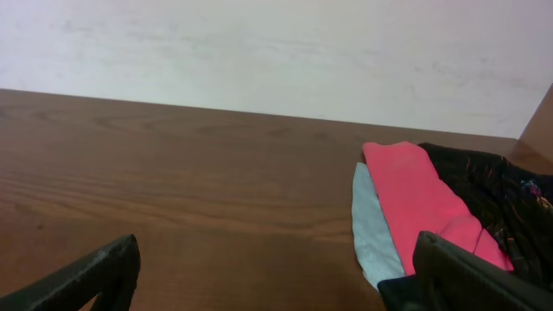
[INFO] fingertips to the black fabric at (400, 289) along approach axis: 113 millimeters
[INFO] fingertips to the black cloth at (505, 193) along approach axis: 249 millimeters
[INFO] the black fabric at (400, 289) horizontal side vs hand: right
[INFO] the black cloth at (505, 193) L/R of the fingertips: right
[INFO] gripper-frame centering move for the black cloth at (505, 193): right: 311 millimeters, down: 133 millimeters
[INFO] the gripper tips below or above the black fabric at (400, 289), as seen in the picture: above
